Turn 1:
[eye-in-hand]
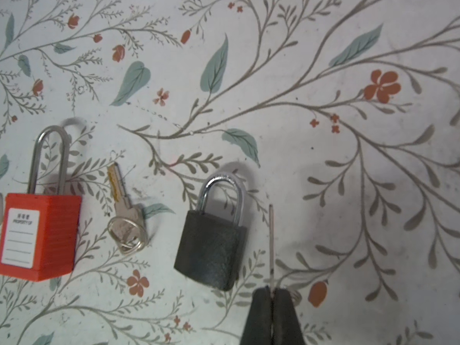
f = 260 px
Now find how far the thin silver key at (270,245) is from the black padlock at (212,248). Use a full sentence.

As the crow flies, the black padlock at (212,248) to the thin silver key at (270,245) is 2.8 cm.

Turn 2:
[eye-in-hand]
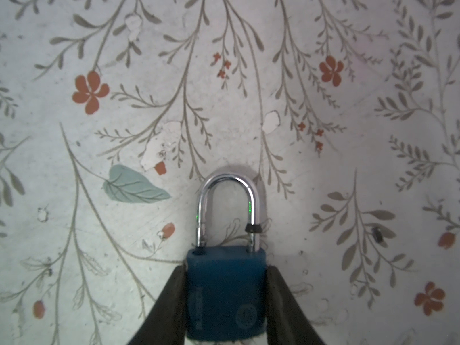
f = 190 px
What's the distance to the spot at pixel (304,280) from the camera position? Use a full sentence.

The picture puts the spot at pixel (304,280) at a depth of 10.4 cm.

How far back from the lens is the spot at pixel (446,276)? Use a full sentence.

Seen from the camera, the spot at pixel (446,276) lies at a depth of 11.0 cm.

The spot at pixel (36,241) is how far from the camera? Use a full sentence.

The distance between the lens and the spot at pixel (36,241) is 9.4 cm.

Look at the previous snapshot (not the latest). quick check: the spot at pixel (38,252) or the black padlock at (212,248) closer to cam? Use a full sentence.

Of the black padlock at (212,248) and the spot at pixel (38,252), the one nearer the lens is the black padlock at (212,248).

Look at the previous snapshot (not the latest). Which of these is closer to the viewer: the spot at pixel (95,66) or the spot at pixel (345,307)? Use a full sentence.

Of the spot at pixel (95,66) and the spot at pixel (345,307), nearest the camera position is the spot at pixel (345,307).

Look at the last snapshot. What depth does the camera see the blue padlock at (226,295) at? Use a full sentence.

The blue padlock at (226,295) appears at a camera distance of 8.6 cm.

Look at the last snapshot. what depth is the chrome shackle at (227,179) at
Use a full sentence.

From the lens, the chrome shackle at (227,179) is about 9.7 cm away.

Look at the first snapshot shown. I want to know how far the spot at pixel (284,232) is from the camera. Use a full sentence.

The depth at the spot at pixel (284,232) is 12.7 cm.

